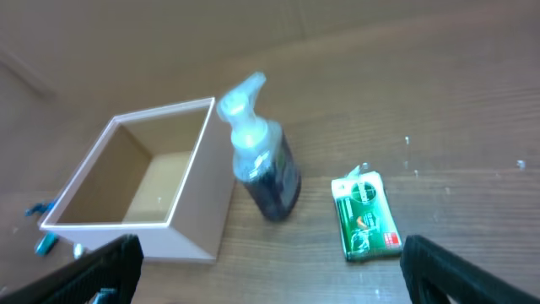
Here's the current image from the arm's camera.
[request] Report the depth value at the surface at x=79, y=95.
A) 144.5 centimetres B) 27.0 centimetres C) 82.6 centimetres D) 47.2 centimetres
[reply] C
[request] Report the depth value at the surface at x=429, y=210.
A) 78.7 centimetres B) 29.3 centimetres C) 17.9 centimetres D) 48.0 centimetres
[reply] B
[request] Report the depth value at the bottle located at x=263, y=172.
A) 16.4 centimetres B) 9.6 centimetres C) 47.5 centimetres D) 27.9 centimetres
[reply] D
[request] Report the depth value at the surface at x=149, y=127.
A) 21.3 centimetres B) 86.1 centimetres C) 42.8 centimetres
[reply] C
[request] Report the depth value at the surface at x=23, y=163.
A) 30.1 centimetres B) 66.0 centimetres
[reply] B
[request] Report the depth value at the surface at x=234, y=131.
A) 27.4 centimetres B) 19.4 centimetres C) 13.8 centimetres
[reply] A
